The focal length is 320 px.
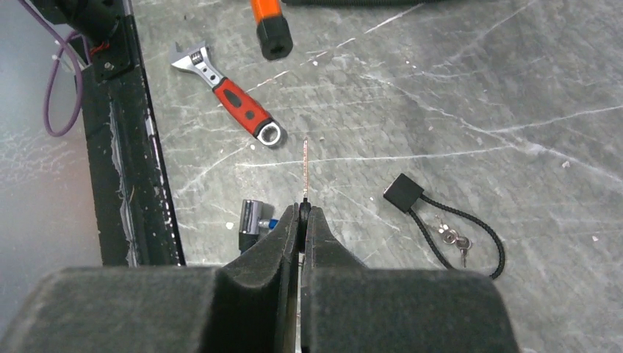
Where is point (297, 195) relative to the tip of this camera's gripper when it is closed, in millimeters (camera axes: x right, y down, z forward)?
(-19, 6, 246)

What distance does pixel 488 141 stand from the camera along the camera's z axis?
1.161 ft

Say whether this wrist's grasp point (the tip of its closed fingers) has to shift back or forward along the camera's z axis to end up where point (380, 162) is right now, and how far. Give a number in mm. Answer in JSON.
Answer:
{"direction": "forward", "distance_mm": 230}

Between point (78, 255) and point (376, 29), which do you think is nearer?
point (376, 29)

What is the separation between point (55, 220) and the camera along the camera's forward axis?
48.1cm

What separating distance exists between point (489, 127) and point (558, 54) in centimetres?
11.5

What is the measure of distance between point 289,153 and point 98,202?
301 mm

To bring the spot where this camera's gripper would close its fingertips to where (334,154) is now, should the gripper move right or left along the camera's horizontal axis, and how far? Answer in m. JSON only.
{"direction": "right", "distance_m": 0.027}

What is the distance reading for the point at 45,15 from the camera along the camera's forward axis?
0.47 m

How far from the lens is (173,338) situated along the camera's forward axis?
0.03 meters

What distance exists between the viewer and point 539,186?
0.33 m

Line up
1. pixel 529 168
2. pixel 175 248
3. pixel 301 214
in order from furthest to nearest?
pixel 175 248 → pixel 529 168 → pixel 301 214

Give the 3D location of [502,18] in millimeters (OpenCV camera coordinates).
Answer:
(226, -192, 385)

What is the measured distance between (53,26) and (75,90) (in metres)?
0.17

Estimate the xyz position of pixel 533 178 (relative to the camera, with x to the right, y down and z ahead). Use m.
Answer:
(0.228, 0.003, 0.334)

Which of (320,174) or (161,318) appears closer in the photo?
(161,318)

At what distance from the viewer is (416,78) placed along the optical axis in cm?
39.4

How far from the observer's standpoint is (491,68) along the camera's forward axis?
373mm

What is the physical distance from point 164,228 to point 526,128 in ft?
1.52

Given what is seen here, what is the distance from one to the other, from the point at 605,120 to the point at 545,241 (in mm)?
144

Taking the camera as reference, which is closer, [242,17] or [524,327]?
[524,327]

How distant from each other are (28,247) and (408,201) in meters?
0.56

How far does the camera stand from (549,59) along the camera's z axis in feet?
1.18

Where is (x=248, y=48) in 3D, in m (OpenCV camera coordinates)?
(-0.102, -0.188, 0.473)

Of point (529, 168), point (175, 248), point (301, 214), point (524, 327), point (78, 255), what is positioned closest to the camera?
point (301, 214)

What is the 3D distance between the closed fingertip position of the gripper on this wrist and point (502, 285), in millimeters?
270

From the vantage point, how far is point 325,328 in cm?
3.1
